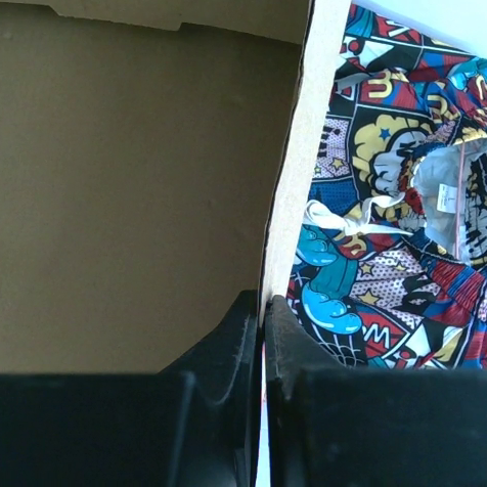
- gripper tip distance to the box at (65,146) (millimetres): 118
